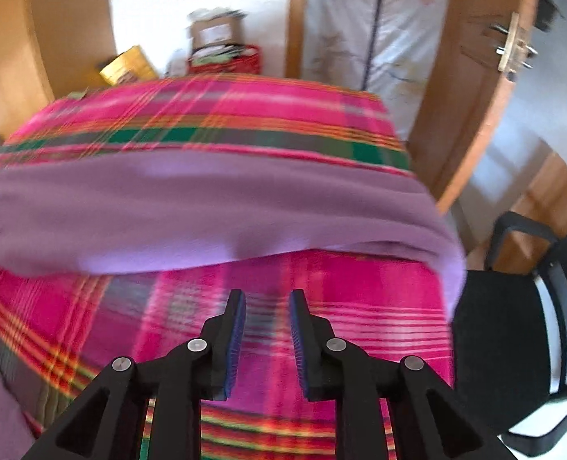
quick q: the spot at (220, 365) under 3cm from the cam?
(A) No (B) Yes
A
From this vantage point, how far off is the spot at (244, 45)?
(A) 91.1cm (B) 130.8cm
A
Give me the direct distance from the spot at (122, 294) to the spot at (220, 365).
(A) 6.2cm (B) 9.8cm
B
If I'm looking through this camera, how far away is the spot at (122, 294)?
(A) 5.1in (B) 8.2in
A
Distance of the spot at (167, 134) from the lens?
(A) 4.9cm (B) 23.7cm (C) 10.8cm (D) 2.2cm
B
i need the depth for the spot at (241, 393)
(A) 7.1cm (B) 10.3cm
B
